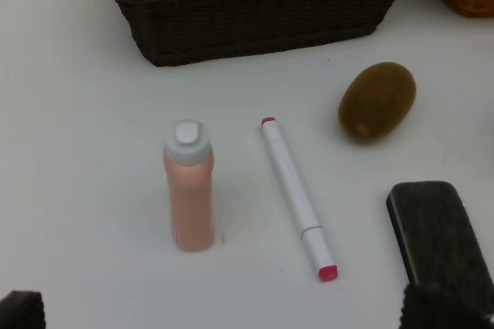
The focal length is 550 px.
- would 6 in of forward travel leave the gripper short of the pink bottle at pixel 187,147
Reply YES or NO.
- YES.
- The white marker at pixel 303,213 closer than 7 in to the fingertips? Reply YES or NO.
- NO.
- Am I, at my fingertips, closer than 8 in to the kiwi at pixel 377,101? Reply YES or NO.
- NO.
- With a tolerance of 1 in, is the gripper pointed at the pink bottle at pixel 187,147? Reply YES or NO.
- NO.
